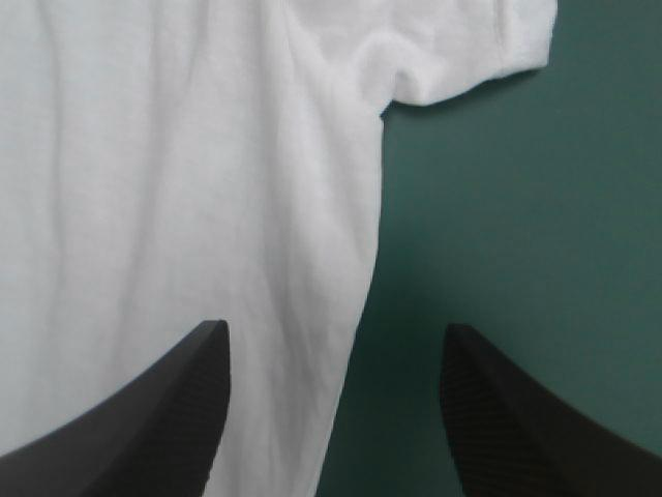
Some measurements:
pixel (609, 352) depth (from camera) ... 17 cm
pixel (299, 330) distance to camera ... 18 cm
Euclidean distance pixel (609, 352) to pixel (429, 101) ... 10 cm
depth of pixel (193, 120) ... 19 cm
